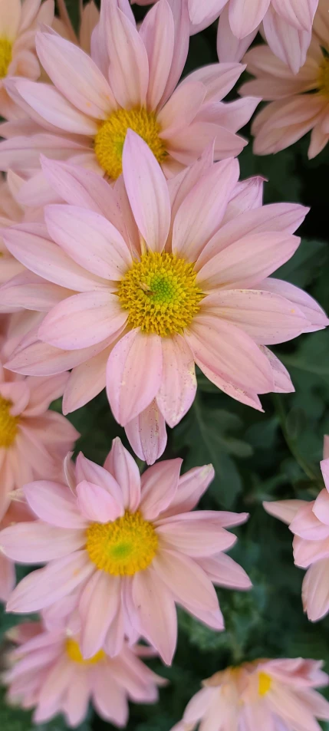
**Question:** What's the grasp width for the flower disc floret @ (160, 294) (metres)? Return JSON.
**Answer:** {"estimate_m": 0.018}

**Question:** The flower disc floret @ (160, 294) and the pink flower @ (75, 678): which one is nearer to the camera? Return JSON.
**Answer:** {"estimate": "flower disc floret"}

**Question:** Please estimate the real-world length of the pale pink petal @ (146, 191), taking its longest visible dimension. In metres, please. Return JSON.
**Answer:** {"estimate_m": 0.024}

